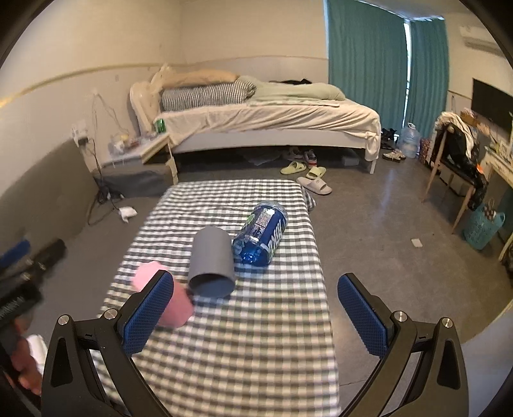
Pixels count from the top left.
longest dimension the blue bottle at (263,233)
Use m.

0.128

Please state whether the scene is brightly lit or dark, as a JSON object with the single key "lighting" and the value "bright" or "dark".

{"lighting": "bright"}

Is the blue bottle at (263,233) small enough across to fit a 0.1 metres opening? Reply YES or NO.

YES

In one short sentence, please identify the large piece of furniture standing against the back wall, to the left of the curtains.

It is a bed with pillows and bedding on it.

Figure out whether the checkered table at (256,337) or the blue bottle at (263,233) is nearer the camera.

checkered table

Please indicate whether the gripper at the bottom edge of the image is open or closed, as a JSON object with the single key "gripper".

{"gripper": "open"}

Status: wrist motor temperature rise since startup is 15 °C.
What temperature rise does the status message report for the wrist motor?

15 °C

